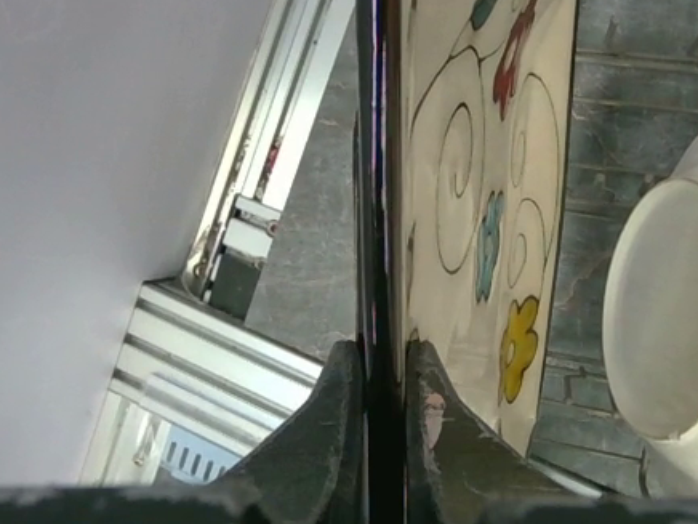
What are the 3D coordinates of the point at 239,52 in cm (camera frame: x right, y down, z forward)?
(-8.1, -15.7, 52.7)

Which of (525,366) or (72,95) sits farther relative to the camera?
(72,95)

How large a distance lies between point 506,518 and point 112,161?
0.452 m

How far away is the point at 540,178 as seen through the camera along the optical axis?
238 mm

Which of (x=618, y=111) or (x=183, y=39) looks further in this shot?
(x=183, y=39)

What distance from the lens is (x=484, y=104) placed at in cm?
17.3

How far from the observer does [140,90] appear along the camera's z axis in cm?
44.5

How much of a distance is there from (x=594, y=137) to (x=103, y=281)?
1.132 ft

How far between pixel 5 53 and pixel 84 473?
13.64 inches

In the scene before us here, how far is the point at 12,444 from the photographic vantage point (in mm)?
470

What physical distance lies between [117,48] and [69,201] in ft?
0.311

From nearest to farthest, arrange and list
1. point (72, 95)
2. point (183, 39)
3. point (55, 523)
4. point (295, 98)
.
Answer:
point (55, 523) < point (72, 95) < point (183, 39) < point (295, 98)

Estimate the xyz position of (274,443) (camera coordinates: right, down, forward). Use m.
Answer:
(-0.010, 0.024, 0.091)

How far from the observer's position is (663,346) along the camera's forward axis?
0.301 m

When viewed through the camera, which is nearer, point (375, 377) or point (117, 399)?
point (375, 377)

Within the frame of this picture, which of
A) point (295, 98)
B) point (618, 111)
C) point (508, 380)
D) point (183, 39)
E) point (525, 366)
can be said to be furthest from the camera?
point (295, 98)

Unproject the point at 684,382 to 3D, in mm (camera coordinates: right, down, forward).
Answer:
(138, 49, 274)

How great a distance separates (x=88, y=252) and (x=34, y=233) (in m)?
0.055

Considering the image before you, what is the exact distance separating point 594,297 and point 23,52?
13.91 inches

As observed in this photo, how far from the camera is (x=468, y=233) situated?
0.576 feet

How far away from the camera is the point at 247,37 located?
0.528 metres

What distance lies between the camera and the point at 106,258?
1.587ft

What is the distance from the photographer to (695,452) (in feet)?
0.871
